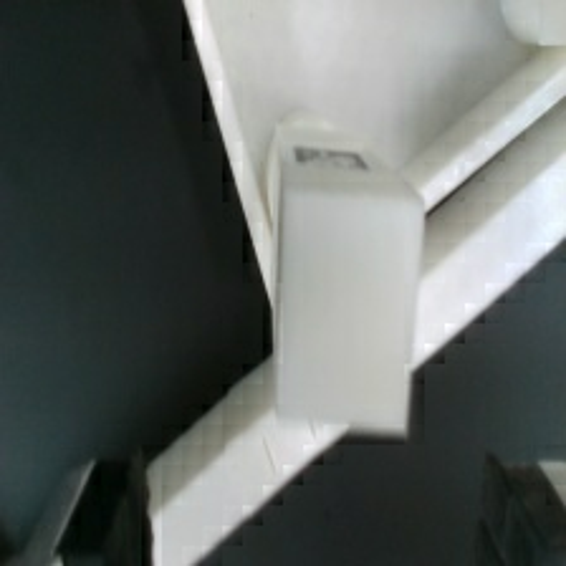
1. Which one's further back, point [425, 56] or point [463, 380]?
The more distant is point [463, 380].
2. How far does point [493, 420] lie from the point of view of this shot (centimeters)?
I'd say 21.6cm.
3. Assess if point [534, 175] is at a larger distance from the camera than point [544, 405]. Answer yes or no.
No
